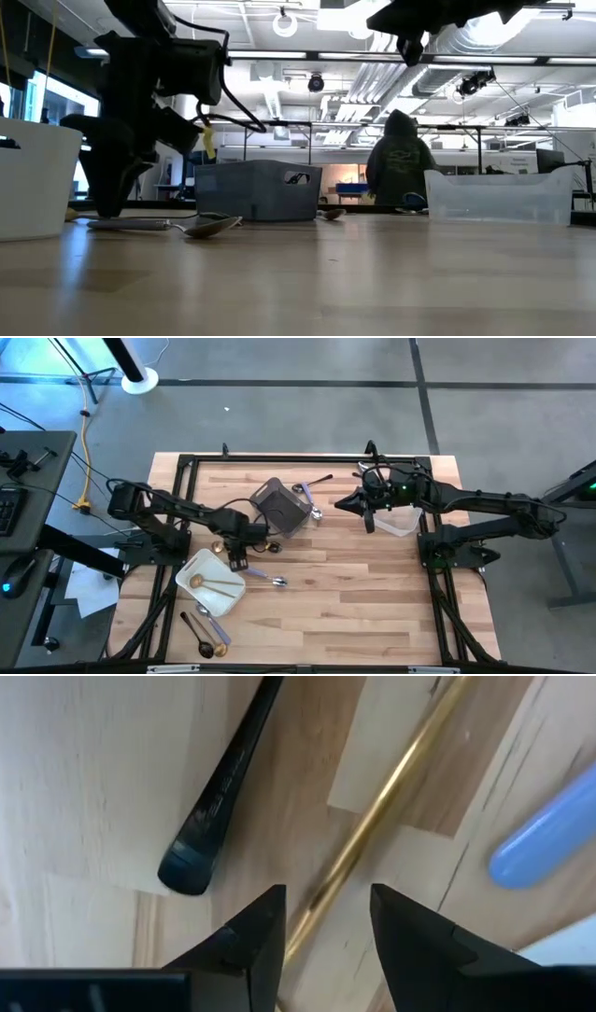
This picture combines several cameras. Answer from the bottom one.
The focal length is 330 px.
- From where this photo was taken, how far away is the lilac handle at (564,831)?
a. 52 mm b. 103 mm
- b
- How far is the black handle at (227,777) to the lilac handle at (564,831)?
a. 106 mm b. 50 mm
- a
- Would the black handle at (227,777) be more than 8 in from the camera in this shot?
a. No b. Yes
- a
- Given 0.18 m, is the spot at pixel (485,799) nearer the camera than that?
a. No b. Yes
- b
